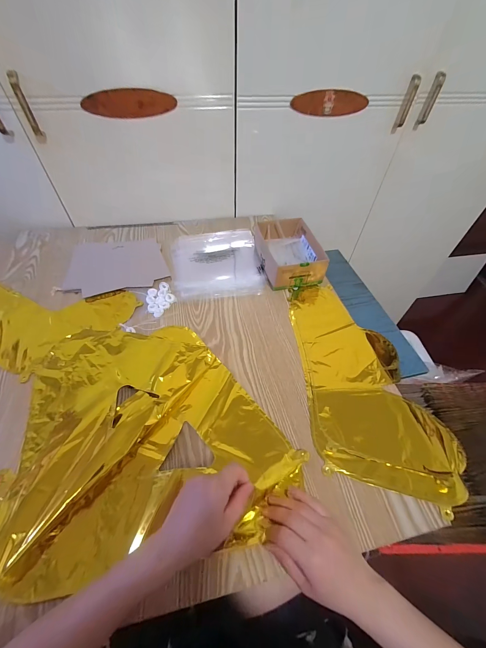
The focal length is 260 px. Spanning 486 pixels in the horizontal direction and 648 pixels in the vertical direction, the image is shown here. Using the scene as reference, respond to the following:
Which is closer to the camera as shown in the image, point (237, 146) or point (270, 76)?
point (270, 76)

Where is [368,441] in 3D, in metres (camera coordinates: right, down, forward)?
(0.194, 0.182, 0.407)

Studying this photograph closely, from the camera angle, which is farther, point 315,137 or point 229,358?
point 315,137

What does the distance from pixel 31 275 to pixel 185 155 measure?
0.481 m

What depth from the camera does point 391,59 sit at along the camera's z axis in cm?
61.9

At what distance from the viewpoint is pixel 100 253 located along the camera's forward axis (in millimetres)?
662

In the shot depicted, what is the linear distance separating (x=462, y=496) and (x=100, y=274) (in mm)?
775

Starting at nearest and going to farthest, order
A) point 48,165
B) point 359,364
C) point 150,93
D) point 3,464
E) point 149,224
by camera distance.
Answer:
point 3,464
point 359,364
point 150,93
point 48,165
point 149,224

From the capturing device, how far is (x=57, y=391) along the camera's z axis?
0.441 m

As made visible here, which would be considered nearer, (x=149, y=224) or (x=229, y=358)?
(x=229, y=358)

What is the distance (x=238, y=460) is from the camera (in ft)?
1.248

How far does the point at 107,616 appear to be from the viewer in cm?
24.5

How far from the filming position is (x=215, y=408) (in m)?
0.427

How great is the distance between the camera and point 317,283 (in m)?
0.626

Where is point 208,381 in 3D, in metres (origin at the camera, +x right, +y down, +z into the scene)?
(-0.059, 0.099, 0.454)

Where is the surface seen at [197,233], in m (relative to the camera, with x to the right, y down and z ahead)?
(-0.132, -0.261, 0.760)

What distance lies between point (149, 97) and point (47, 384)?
2.048ft

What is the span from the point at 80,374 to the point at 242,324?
309mm

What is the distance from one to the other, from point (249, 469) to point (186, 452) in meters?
0.095

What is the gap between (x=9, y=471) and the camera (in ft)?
1.202

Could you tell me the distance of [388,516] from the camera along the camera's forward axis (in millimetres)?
346

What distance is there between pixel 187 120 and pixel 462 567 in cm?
156.1

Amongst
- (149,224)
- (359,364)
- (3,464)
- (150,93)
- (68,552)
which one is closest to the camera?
(68,552)
